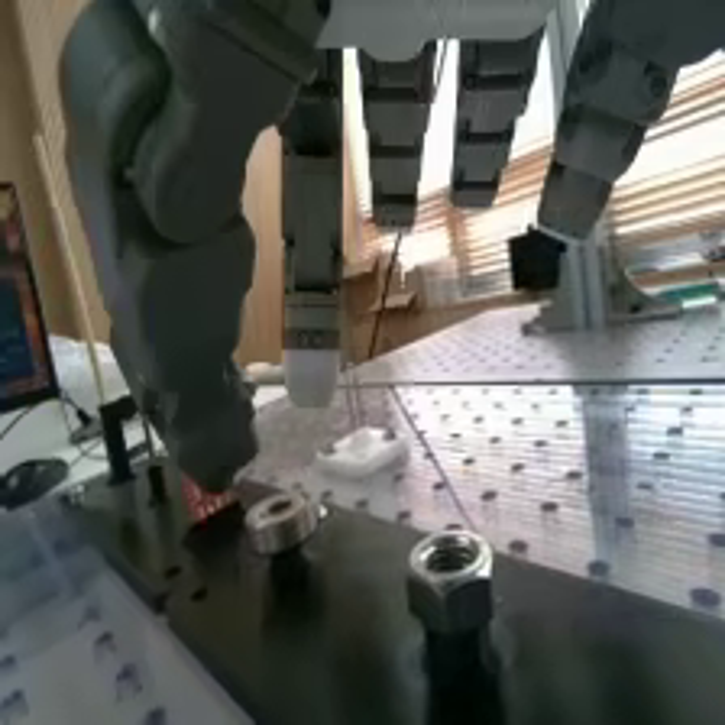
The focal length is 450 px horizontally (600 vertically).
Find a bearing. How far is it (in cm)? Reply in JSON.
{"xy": [279, 522], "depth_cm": 14.0}
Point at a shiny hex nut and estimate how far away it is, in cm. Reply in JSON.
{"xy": [451, 577], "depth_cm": 9.2}
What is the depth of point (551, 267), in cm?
238.6
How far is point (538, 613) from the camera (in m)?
0.108
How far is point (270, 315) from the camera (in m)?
3.107
